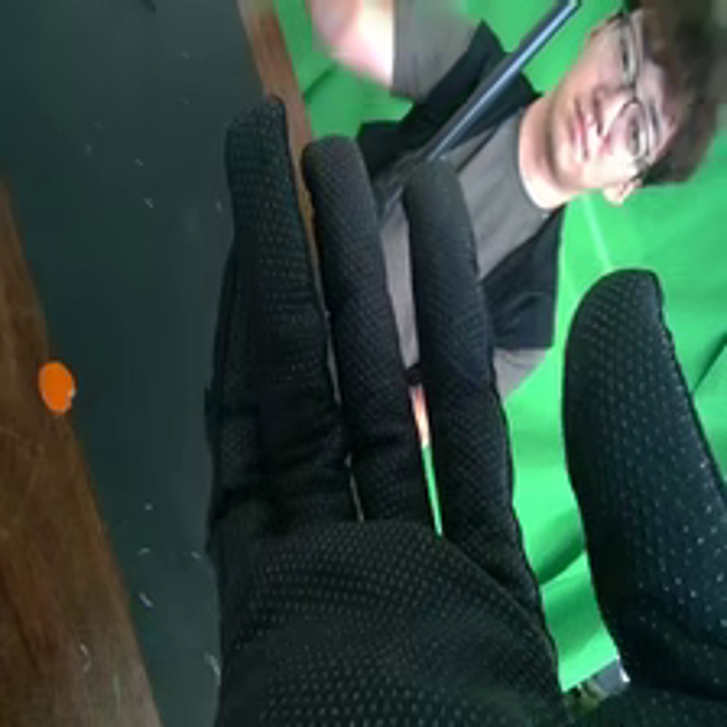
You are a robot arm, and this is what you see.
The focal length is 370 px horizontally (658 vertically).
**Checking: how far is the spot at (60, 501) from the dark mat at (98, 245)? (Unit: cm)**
Straight line: 8.0 centimetres.

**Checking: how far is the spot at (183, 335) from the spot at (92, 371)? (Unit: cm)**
Straight line: 5.5 centimetres.

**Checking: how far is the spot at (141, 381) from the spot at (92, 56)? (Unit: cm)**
Straight line: 12.1 centimetres.

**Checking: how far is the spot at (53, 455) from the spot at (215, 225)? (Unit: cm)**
Straight line: 15.2 centimetres.

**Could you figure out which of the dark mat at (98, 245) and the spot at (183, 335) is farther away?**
That's the spot at (183, 335).

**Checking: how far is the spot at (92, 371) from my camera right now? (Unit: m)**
Around 0.169 metres.

